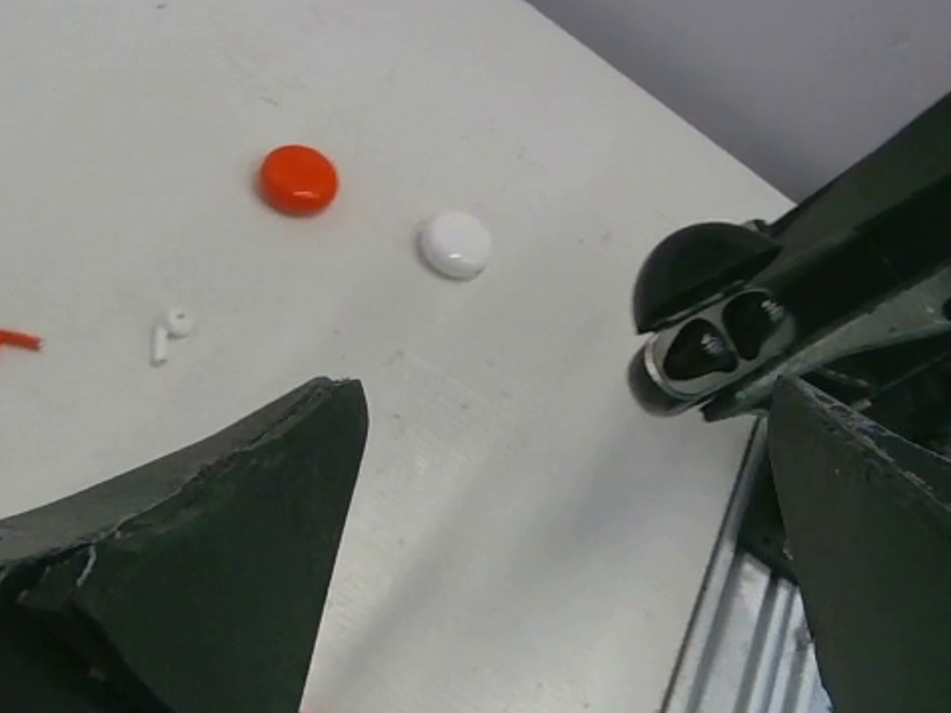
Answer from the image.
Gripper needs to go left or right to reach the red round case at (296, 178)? Left.
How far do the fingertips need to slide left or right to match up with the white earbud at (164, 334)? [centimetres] Left by 21.4 cm.
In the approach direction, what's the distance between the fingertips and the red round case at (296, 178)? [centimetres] ~28.8 cm.
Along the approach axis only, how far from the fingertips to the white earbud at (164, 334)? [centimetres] ~16.8 cm.
